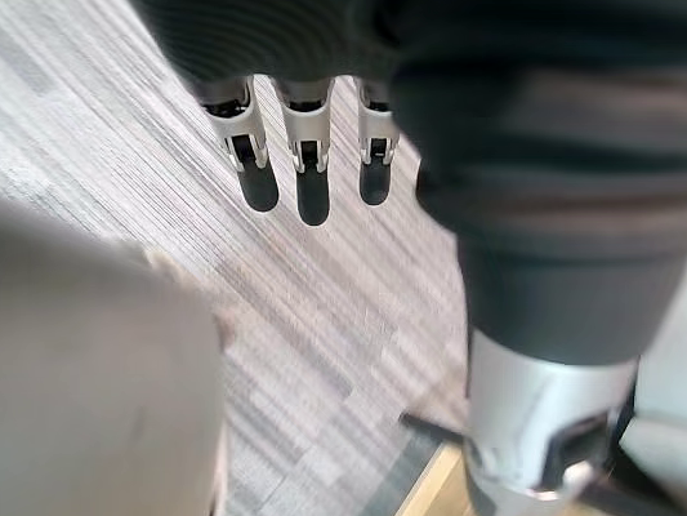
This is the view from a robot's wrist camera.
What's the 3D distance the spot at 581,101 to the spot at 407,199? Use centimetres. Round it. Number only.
71
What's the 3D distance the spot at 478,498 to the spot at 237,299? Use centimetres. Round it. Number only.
52
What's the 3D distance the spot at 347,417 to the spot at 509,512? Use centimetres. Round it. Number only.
57
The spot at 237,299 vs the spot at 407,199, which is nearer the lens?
spot at 237,299
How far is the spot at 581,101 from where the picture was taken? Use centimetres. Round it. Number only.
4
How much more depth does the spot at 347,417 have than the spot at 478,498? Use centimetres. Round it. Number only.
53
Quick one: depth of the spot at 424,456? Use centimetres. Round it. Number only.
67
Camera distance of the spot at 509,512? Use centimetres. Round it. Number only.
8
